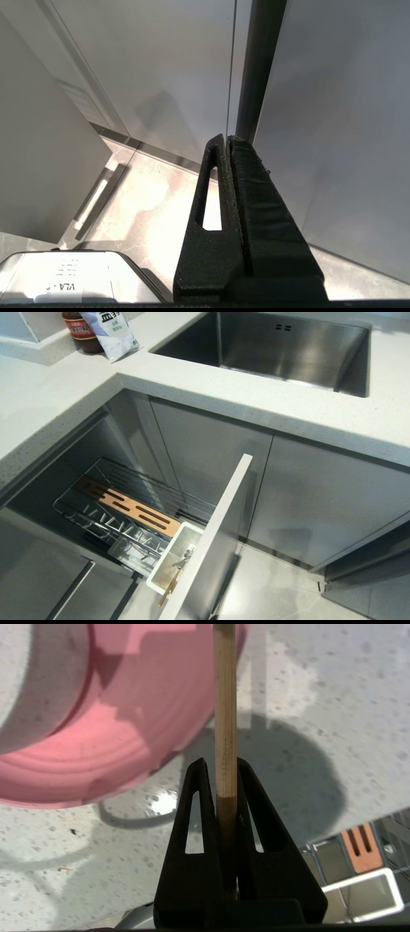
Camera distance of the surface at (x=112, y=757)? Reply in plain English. The surface at (x=112, y=757) sits about 0.14 metres away.
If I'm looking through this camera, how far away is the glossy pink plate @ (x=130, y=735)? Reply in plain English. Estimated at 0.14 metres.
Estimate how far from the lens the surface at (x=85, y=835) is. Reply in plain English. Around 0.16 metres.
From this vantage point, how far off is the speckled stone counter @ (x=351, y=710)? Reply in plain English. Close to 0.13 metres.
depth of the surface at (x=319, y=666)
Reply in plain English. About 0.13 metres.
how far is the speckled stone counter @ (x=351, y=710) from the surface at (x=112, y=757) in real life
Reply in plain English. Just about 0.12 metres.
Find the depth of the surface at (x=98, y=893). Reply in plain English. 0.17 metres or so.
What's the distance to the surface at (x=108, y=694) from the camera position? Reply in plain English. The camera is 0.14 metres from the surface at (x=108, y=694).
